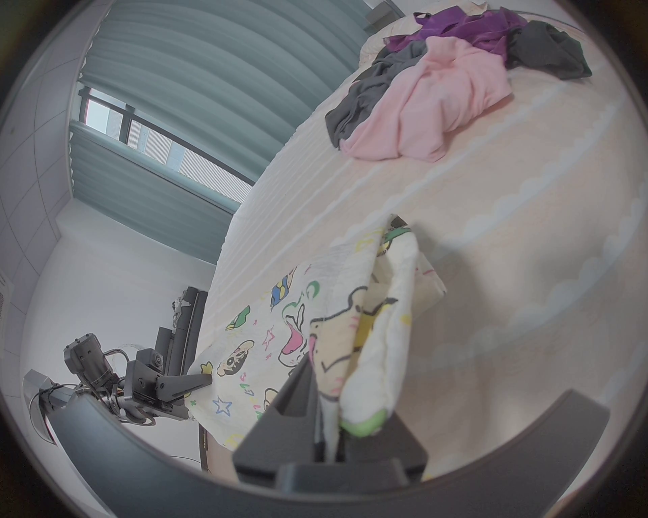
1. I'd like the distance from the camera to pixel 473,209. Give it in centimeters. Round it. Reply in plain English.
That's 11 cm.
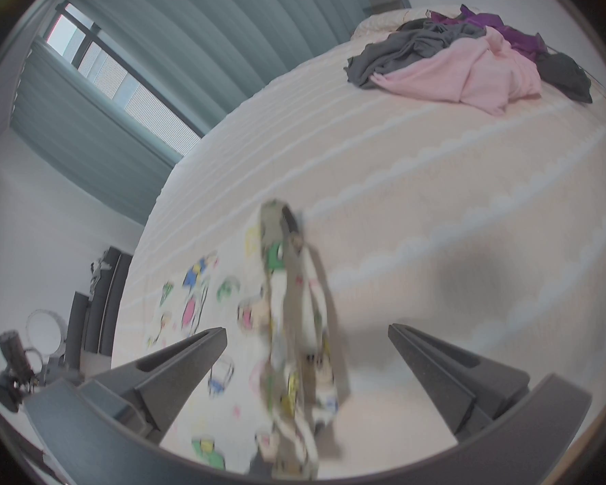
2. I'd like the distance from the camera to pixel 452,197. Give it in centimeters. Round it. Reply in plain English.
That's 11 cm.
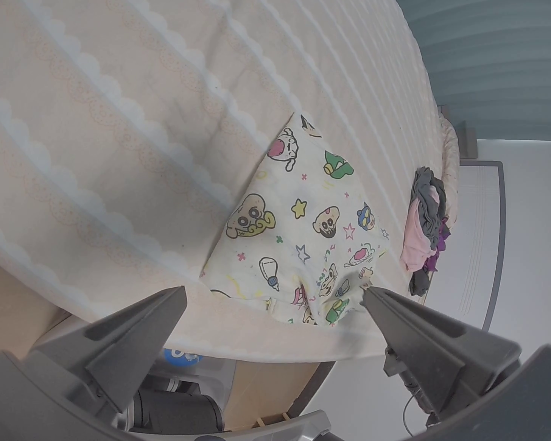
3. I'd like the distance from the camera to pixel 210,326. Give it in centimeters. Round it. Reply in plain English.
That's 20 cm.
